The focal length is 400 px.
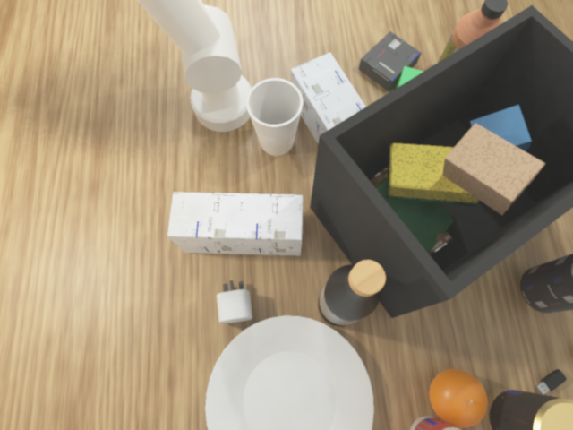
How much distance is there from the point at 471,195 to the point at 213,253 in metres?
0.36

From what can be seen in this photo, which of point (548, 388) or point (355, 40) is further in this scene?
point (355, 40)

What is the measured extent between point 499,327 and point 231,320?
0.37m

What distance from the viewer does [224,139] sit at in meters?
0.66

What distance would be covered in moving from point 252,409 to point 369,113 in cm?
39.9

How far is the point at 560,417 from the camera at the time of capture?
428mm

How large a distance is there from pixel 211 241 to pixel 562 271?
0.43 metres

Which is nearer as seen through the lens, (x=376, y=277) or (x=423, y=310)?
(x=376, y=277)

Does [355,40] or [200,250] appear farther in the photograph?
[355,40]

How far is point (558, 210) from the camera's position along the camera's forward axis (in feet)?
1.26

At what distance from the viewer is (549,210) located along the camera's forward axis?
38.5cm

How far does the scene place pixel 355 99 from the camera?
1.954 feet

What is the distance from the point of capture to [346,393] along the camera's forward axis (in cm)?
52.9

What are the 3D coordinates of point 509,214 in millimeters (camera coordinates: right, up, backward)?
(338, 1, -612)

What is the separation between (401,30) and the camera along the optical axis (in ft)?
2.39

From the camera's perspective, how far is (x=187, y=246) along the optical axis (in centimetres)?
56.6

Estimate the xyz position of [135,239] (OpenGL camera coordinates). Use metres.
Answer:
(-0.227, -0.037, -0.609)
